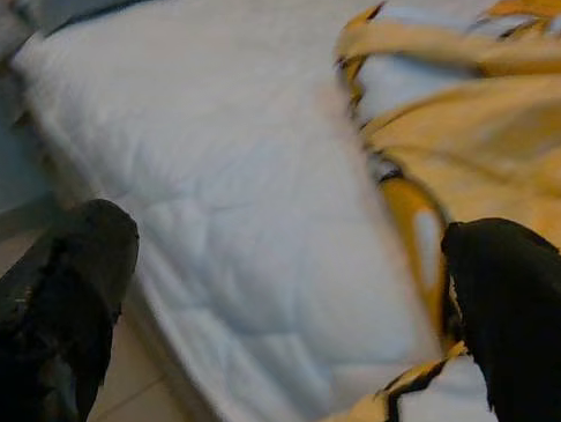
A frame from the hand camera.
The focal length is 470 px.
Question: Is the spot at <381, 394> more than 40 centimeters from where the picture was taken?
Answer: no

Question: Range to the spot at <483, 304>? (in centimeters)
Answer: around 8.9 centimeters

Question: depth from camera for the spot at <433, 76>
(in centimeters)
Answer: around 38.9 centimeters

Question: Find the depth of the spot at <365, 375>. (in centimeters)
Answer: around 27.9 centimeters

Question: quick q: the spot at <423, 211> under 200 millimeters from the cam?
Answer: no

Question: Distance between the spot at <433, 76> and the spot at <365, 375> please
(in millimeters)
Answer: around 247 millimeters

